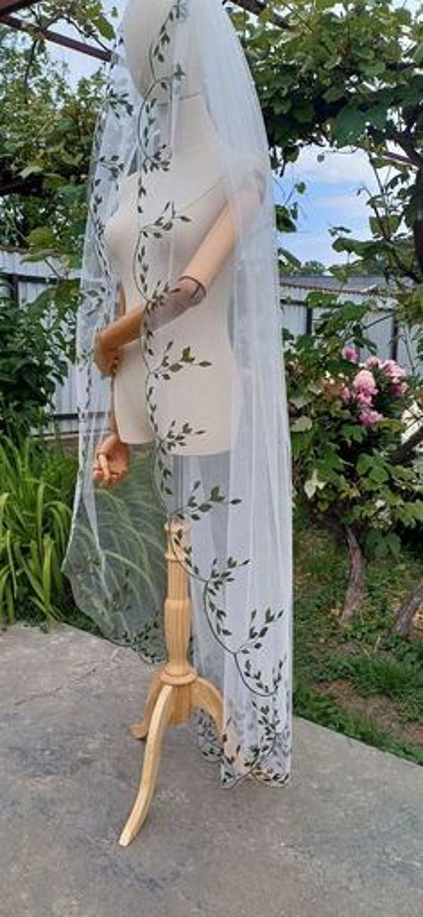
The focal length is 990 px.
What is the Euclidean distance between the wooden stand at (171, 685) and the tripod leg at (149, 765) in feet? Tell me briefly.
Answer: Around 0.5 feet, point to point.
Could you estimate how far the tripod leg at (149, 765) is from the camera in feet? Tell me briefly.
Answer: 6.4 feet from the camera.
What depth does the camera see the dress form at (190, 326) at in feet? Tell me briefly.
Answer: It's about 5.9 feet away.
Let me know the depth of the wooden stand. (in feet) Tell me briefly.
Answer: I'd say 6.6 feet.
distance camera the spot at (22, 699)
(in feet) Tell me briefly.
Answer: That's 8.0 feet.
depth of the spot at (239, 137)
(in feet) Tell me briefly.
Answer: I'd say 5.7 feet.
